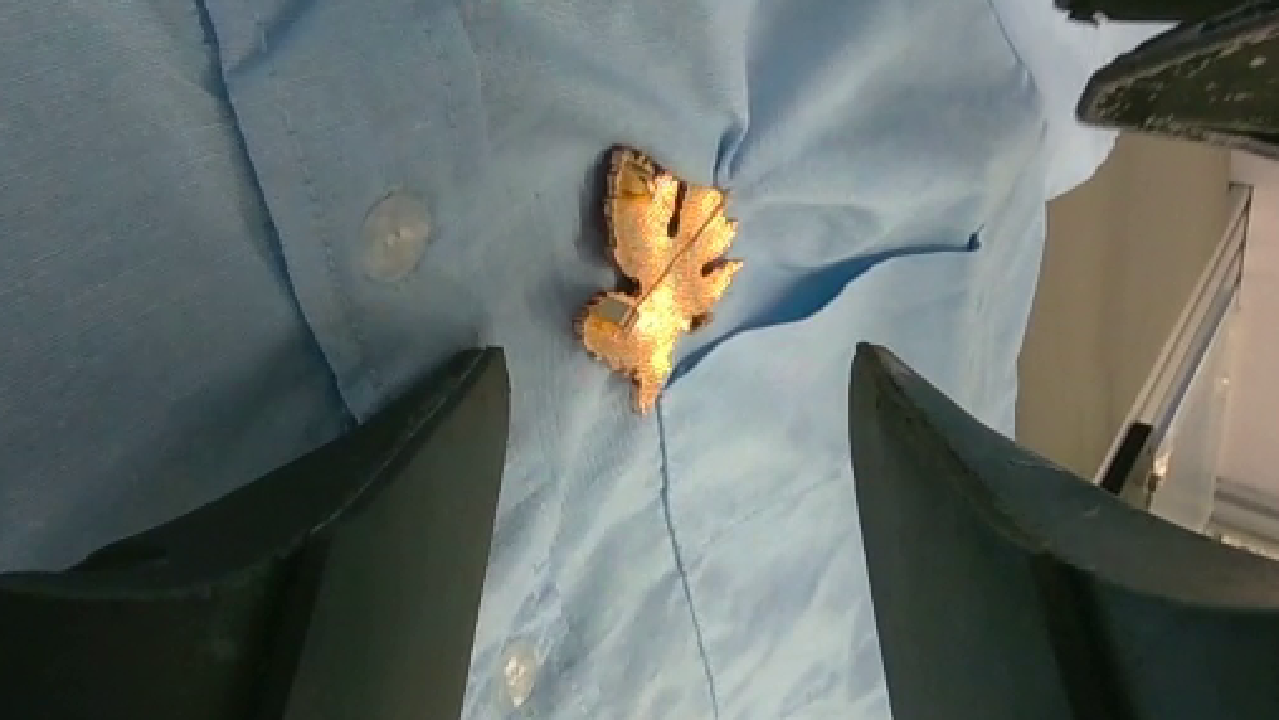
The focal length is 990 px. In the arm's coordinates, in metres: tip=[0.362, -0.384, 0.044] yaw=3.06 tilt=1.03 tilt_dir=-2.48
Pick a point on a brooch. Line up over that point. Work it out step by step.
Brooch: at (658, 275)
Where the gripper would land: (584, 343)
Gap right in the picture ≈ 0.016 m
Gap up in the picture ≈ 0.007 m
Picture right, in the arm's axes = (cos(yaw), sin(yaw)) = (cos(3.06), sin(3.06)) = (-0.997, 0.082)
Picture up, in the arm's axes = (-sin(yaw), cos(yaw)) = (-0.082, -0.997)
Move = gap right × picture right + gap up × picture up = 0.016 × (-0.997, 0.082) + 0.007 × (-0.082, -0.997) = (-0.017, -0.006) m
New position = tip + move = (0.362, -0.384) + (-0.017, -0.006) = (0.345, -0.390) m
Length of the move = √((-0.017)² + (-0.006)²) = 0.018 m
Lined up before the move (within 0.02 m)? 0.018 < 0.02, so yes
